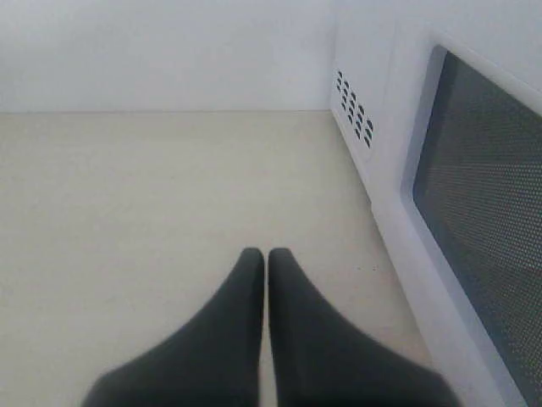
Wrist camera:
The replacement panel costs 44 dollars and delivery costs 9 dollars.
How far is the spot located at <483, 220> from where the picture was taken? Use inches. 9.7
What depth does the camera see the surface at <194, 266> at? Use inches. 15.5
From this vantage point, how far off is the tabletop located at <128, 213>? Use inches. 18.3
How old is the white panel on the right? Can't tell from the photo.
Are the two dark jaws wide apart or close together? The two dark jaws are close together.
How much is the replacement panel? The replacement panel costs 44 dollars.
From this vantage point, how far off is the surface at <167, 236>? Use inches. 16.9
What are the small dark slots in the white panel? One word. Vents
